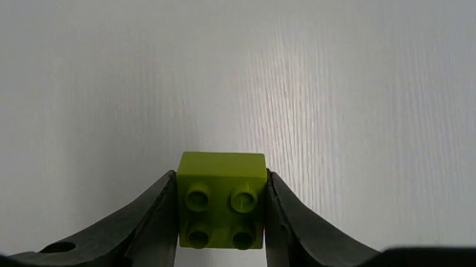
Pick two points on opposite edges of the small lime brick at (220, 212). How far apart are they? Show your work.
Actual span ~ 3.5 cm
Endpoints: (220, 247), (222, 152)
Apparent span = sqrt((222 - 220)**2 + (247 - 152)**2) = 95 px
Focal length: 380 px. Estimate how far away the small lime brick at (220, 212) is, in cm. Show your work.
Distance from the camera = focal length * actual span / apparent span = 380 * 3.5 / 95 = 14.0 cm
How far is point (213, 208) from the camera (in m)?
0.131
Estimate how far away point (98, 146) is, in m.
0.302
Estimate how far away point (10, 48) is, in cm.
30.1
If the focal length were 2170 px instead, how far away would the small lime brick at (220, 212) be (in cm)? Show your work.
Distance from the camera = focal length * actual span / apparent span = 2170 * 3.5 / 95 = 79.9 cm
